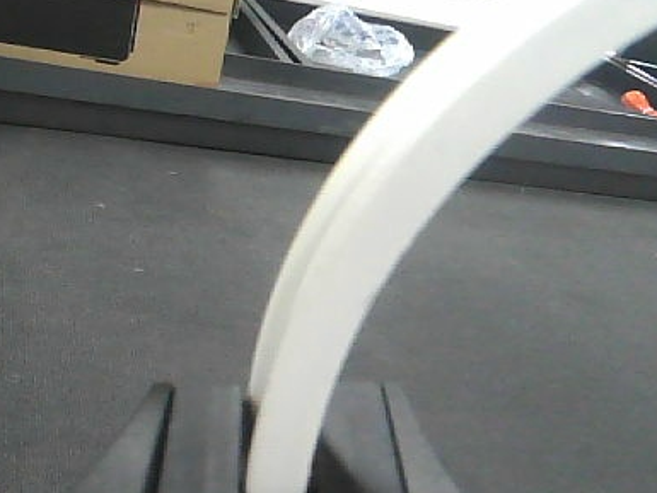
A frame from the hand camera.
Input: Can you estimate how far the spot at column 193, row 468 is from the thin white curved pipe at column 425, row 118?
a: 11 millimeters
b: 22 millimeters
c: 45 millimeters
d: 5 millimeters
Output: c
Input: Report the point-to-point distance between the spot at column 458, row 256 and the spot at column 81, row 191.
a: 412 millimeters
b: 189 millimeters
Output: a
Input: camera to the thin white curved pipe at column 425, row 118 distance pls
a: 45 millimeters
b: 87 millimeters
Output: b
Input: What distance is the spot at column 46, row 280 from the camera at?
a: 685 millimeters
b: 1074 millimeters
Output: a
Input: the spot at column 45, row 442 or the spot at column 393, row 475 nearer to camera
a: the spot at column 393, row 475
b: the spot at column 45, row 442
Output: a
